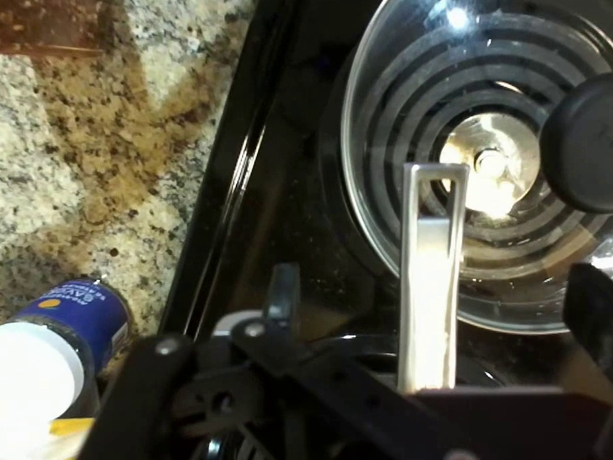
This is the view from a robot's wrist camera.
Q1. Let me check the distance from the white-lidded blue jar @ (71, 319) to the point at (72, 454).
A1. 4.3 inches

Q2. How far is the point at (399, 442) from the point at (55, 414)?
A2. 12.2 inches

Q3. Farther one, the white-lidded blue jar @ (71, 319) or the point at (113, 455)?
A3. the white-lidded blue jar @ (71, 319)

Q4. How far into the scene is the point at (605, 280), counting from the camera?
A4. 5.4 inches

